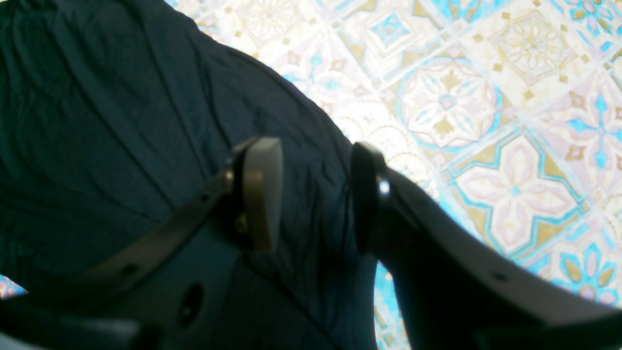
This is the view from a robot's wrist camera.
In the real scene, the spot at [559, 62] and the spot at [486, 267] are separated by 270 mm, point to point.
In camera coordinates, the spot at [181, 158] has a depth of 244 mm.
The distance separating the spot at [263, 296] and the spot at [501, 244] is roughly 183 mm.
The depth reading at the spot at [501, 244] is 202 mm.
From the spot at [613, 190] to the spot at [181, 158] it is 355 mm.
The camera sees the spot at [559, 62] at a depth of 225 mm.
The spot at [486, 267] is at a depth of 56 mm.
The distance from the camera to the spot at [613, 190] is 200 mm.
